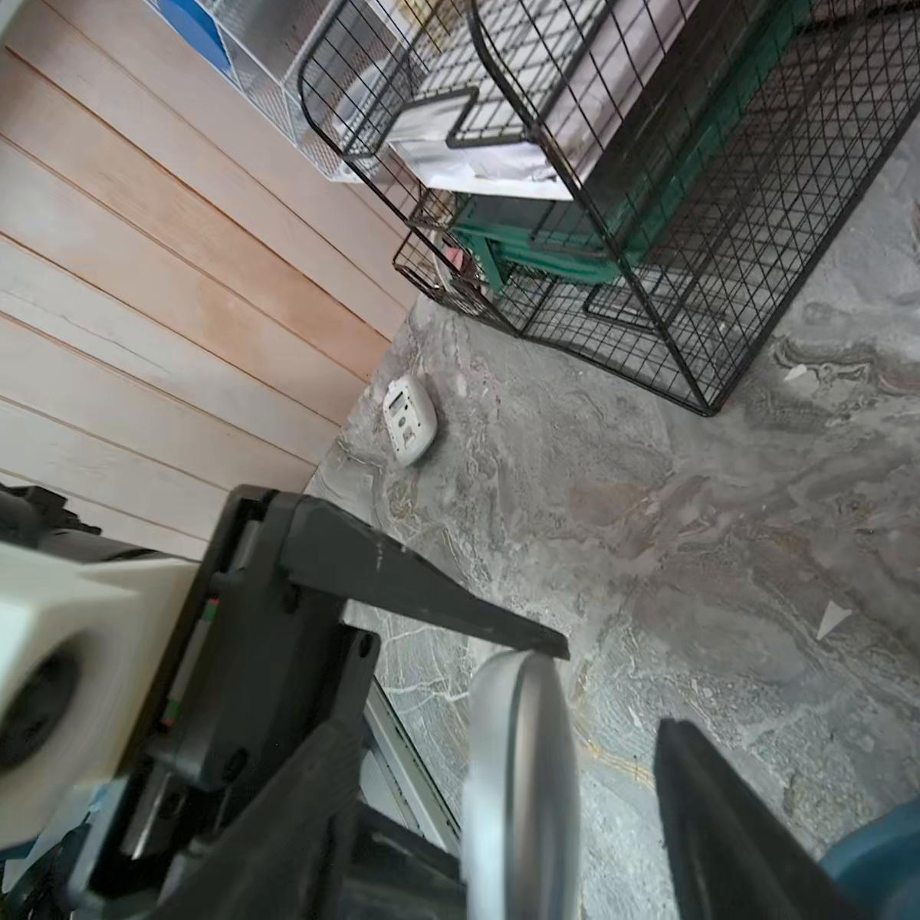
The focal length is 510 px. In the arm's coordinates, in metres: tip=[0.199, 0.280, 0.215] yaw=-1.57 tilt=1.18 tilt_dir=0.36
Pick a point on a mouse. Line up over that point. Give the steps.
Mouse: at (521, 780)
Where the gripper would land: (529, 749)
Gap right in the image ≈ -0.002 m
Gap up in the image ≈ -0.005 m
Image right, in the arm's axes = (cos(yaw), sin(yaw)) = (cos(-1.57), sin(-1.57)) = (0.001, -1.000)
Image up, in the arm's axes = (-sin(yaw), cos(yaw)) = (1.000, 0.001)
Move = gap right · image right + gap up · image up = -0.002 · (0.001, -1.000) + (-0.005) · (1.000, 0.001) = (-0.005, 0.002) m
Target = tip + move = (0.199, 0.280) + (-0.005, 0.002) = (0.194, 0.282) m
Length of the move = √((-0.005)² + 0.002²) = 0.005 m
Already lined up (within 0.02 m)? 0.005 < 0.02, so yes
